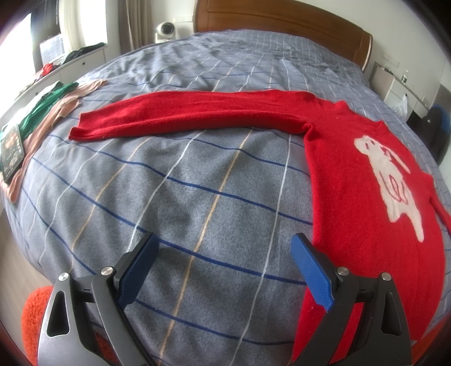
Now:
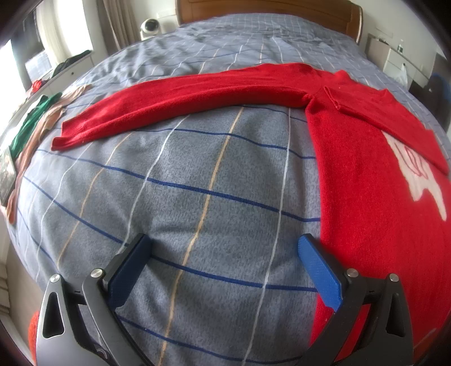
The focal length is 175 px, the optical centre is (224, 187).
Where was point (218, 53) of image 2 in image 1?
[231, 71]
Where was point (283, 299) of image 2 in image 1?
[278, 288]
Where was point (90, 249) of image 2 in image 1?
[107, 233]
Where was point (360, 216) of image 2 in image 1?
[342, 226]
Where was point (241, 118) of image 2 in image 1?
[250, 138]
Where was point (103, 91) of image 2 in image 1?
[120, 90]
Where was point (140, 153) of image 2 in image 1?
[161, 155]
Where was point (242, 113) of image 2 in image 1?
[251, 134]
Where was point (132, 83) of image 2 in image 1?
[150, 88]
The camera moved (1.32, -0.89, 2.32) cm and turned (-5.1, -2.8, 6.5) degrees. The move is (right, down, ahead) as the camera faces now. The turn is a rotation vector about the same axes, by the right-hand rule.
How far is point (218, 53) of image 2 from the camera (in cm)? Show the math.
Match in image 1: (231, 71)
Lens distortion: too large to triangulate
Estimated depth ≈ 28.0 cm
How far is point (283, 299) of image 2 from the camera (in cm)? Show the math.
Match in image 1: (278, 288)
Lens distortion: too large to triangulate
Estimated depth ≈ 7.3 cm
